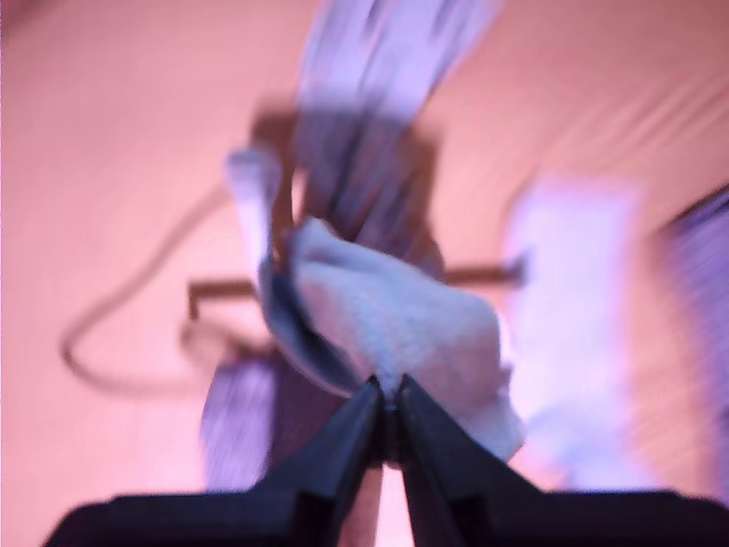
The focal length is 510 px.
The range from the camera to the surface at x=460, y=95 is 346 mm.
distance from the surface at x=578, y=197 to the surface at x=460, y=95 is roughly 104 mm
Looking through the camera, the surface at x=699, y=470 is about 331 mm away.
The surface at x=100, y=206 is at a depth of 318 mm.
